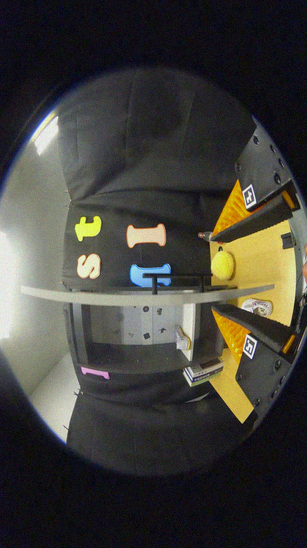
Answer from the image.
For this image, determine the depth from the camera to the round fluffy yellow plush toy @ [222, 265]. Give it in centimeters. About 65.9 cm.
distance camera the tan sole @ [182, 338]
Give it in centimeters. About 60.6 cm.
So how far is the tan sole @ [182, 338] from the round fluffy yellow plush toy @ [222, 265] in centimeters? About 43.4 cm.
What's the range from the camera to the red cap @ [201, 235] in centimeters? About 73.1 cm.
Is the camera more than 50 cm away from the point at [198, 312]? Yes.
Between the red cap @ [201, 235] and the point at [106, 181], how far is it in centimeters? About 75.8 cm.
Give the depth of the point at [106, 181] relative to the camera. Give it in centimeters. About 71.0 cm.
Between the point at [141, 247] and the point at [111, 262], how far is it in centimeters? About 23.2 cm.
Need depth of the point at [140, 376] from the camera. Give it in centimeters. About 80.7 cm.
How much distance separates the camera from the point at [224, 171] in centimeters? About 66.1 cm.
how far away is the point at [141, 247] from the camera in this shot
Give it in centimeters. About 86.5 cm.
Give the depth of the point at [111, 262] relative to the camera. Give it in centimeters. About 83.8 cm.
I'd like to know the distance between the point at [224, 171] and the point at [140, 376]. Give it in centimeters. About 158.1 cm.
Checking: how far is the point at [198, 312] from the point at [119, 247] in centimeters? About 71.5 cm.
